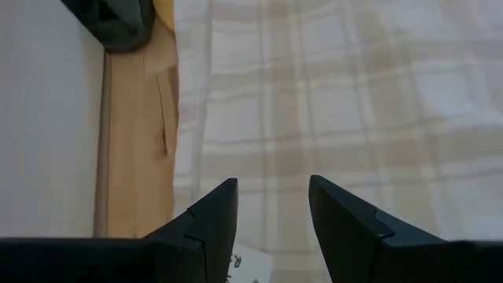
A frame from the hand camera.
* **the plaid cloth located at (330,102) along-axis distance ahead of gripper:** 10 centimetres
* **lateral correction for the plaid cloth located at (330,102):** Right
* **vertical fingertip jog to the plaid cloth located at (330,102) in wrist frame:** Up 2 centimetres
